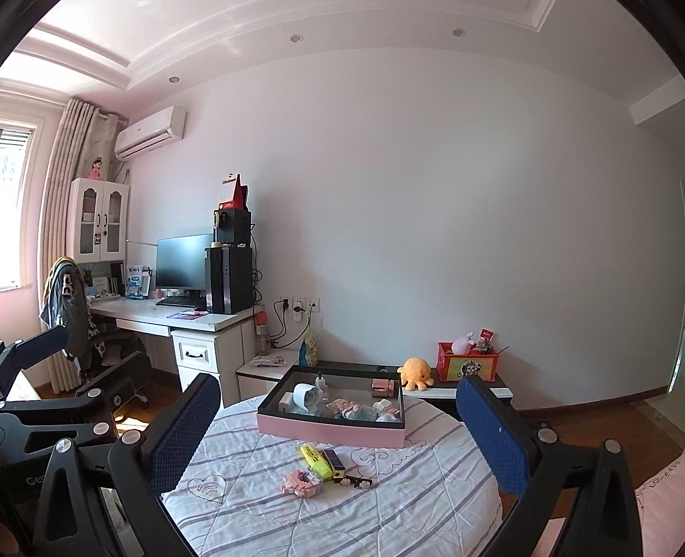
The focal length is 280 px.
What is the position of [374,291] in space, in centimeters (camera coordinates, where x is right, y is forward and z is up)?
(18.2, 161.4, -7.1)

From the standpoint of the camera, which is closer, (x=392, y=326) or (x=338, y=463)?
(x=338, y=463)

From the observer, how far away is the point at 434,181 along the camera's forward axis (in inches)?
60.20

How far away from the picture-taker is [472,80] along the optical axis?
1.43 meters

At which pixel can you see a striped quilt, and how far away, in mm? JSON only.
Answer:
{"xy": [342, 524], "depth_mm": 261}

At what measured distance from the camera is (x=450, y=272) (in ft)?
5.04

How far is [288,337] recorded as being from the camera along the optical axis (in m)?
1.69

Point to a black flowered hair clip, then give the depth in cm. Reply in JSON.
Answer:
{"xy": [358, 481], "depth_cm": 34.3}

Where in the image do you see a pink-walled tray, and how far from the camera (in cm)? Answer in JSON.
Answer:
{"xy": [330, 432], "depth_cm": 45.2}

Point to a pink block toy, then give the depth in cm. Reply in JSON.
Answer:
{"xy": [301, 481], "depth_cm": 32.5}

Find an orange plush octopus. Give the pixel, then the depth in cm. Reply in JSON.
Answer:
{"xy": [416, 373], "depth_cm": 130.6}

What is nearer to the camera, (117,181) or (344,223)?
(344,223)

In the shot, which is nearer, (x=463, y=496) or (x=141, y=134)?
(x=463, y=496)

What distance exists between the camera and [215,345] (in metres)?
1.22

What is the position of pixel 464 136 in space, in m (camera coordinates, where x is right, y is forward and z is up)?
(0.754, 1.479, 0.885)

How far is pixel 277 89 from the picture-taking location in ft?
5.44

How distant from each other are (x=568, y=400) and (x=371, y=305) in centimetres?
164.9

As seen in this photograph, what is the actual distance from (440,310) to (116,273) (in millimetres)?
2630

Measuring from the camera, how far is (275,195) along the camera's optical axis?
5.547 ft

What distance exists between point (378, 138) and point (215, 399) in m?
1.75

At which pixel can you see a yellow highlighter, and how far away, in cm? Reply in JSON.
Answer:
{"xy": [317, 461], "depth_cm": 37.5}

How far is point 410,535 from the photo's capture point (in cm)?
23.5

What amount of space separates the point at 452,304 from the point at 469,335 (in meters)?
0.22
